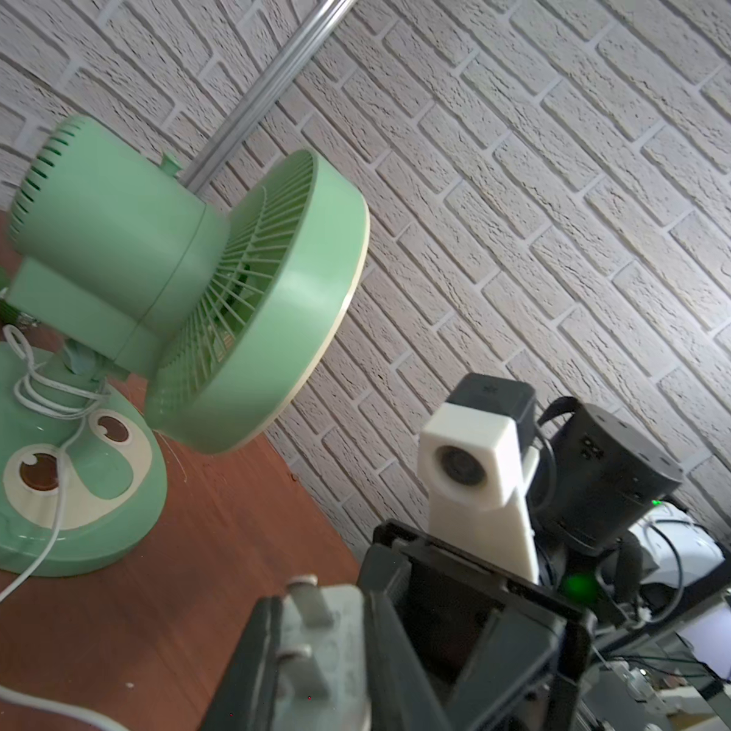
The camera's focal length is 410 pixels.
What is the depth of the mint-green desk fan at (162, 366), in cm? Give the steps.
Real span ≈ 17.5 cm
Endpoints: (13, 279), (264, 426)
Span in the image = √((264 − 13)² + (426 − 279)²) = 291 px
Distance from the camera = focal length × real span / span in the image = 410 × 17.5 / 291 = 24.7 cm
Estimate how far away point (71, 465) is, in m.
0.321
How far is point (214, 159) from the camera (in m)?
0.731
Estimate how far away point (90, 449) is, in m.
0.345
